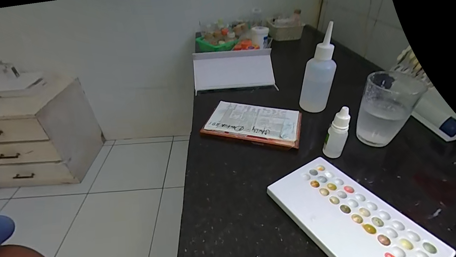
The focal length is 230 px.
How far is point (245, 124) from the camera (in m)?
0.376
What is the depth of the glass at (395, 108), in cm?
32.8
